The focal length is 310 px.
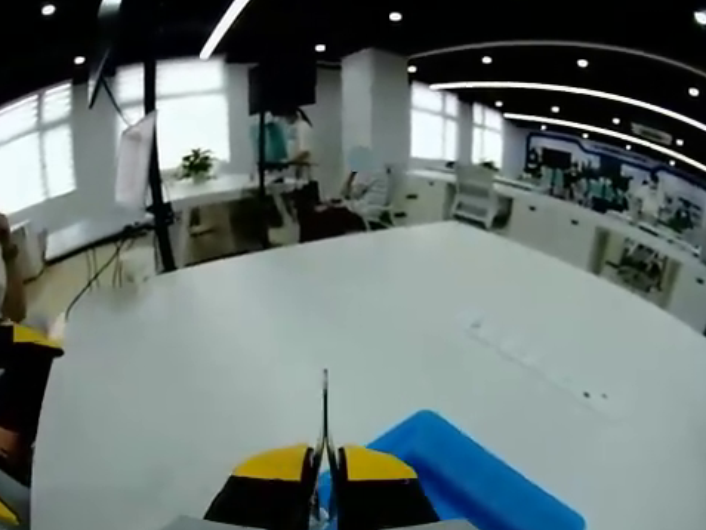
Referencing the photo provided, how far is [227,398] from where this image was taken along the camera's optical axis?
283 mm

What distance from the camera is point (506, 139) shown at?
18.224 feet

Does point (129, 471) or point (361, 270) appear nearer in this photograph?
point (129, 471)

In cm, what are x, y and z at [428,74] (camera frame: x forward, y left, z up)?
(462.8, -137.5, 332.2)

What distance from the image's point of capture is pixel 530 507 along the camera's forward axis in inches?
5.65

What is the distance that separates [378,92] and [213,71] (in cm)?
221.7

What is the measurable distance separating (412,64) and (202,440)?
514.9cm

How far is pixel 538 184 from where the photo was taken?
464.1cm

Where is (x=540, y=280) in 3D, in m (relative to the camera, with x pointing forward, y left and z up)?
(0.624, -0.431, -0.025)

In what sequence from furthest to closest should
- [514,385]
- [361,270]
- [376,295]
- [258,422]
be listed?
1. [361,270]
2. [376,295]
3. [514,385]
4. [258,422]

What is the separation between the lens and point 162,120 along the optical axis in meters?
3.200

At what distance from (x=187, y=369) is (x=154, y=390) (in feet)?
0.165

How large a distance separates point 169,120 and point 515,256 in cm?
417.7

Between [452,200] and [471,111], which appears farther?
[471,111]

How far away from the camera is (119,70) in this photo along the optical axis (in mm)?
2639

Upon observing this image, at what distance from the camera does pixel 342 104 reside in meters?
3.976

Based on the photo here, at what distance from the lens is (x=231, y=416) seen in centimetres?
26.1

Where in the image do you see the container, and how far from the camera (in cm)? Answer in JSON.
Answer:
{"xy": [481, 495], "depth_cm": 17.6}

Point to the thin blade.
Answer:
(326, 421)
